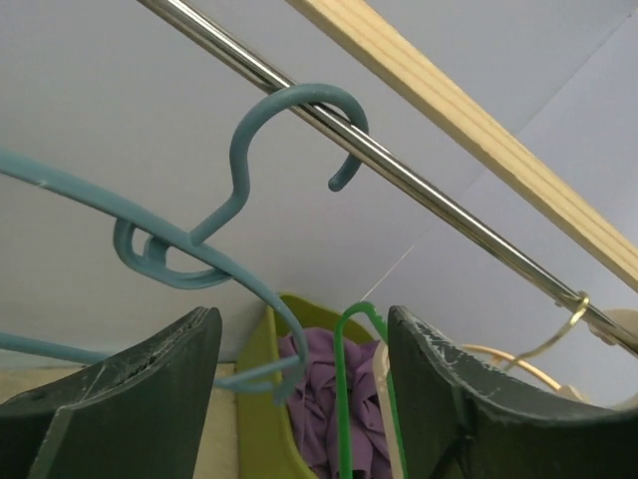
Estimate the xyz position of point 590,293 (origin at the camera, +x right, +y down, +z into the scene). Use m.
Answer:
(0.453, 0.090, 0.699)

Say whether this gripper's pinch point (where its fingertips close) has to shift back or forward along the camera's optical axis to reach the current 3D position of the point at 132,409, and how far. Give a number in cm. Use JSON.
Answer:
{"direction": "back", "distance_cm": 6.7}

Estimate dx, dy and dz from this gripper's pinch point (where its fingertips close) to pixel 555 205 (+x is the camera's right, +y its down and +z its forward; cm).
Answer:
(11.4, -4.2, 4.5)

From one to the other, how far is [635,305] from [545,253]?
155 millimetres

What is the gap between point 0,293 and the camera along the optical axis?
522 millimetres

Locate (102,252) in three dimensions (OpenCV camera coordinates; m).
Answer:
(-0.278, 0.017, 0.551)

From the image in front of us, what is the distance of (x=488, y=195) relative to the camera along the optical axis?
838 millimetres

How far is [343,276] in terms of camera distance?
870 mm

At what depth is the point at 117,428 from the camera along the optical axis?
7.5 centimetres

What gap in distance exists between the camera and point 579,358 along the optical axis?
678 mm

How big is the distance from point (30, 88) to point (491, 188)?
2.463ft

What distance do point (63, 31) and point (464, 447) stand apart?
44.8cm

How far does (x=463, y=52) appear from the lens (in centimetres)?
60.2

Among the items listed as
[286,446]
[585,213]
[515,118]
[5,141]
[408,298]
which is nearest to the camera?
[585,213]

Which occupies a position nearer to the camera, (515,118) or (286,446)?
(286,446)

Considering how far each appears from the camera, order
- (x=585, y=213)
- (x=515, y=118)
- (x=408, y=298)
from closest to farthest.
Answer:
(x=585, y=213) → (x=515, y=118) → (x=408, y=298)

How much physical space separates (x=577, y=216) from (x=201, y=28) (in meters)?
0.181

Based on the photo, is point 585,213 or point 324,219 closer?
point 585,213

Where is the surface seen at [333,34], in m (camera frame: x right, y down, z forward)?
(0.005, -0.074, 0.156)

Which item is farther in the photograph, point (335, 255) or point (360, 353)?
point (335, 255)

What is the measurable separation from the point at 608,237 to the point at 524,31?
0.549 metres

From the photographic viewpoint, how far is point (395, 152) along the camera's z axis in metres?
0.679

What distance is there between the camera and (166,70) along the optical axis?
0.435 m

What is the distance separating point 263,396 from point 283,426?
0.100 m

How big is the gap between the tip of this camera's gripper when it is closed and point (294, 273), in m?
0.638

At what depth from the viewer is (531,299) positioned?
747 millimetres

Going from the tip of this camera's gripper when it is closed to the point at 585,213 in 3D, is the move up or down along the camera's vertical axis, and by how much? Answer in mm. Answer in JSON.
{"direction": "up", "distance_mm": 39}
